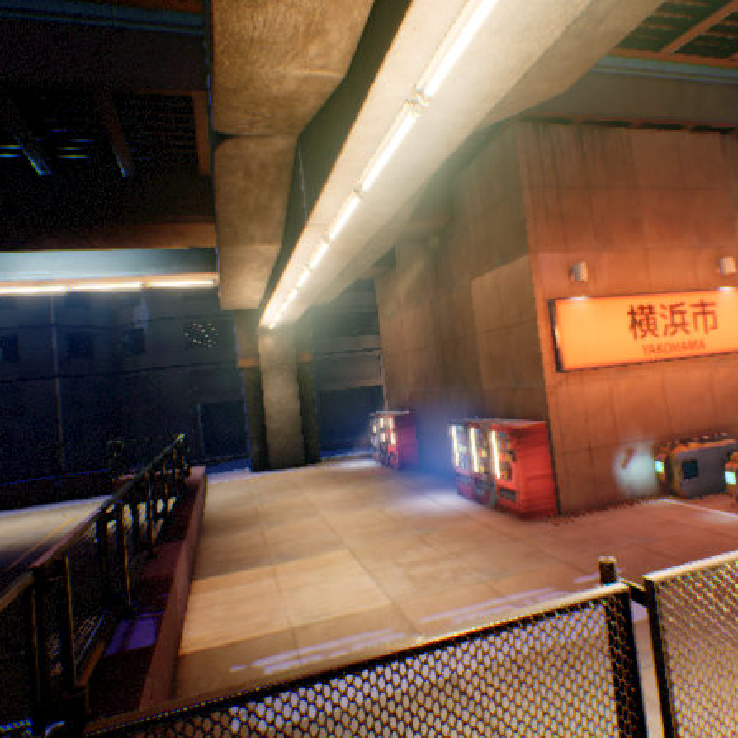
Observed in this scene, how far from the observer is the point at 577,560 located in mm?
8787

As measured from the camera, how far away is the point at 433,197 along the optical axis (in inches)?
588

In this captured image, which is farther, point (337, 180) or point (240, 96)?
point (337, 180)

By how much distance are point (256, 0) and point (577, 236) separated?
9.36 meters

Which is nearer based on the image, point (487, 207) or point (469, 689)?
point (469, 689)

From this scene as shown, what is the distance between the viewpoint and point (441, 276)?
1629cm

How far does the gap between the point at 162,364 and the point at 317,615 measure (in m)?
27.7

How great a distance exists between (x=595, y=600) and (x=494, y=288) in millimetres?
11323

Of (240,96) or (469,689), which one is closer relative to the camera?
(469,689)

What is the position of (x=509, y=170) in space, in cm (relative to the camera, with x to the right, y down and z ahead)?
(328, -463, 1202)

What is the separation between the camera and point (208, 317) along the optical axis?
33.5 meters

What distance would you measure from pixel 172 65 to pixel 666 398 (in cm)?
1282

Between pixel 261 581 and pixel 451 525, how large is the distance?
4261mm

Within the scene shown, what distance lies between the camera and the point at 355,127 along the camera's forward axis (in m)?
5.91

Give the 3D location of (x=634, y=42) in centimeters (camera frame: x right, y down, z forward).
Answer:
(519, -637, 985)

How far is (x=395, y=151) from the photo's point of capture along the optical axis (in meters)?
6.61

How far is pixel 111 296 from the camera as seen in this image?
34581mm

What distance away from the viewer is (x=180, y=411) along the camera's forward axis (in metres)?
32.8

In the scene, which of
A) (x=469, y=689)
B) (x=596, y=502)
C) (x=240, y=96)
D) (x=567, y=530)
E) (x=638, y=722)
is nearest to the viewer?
(x=638, y=722)

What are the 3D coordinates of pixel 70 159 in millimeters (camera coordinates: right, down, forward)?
(-6988, -4941, 12518)

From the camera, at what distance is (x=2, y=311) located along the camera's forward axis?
30.7 metres

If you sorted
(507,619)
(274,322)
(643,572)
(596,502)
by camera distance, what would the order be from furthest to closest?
(274,322), (596,502), (643,572), (507,619)

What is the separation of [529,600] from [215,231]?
444 inches
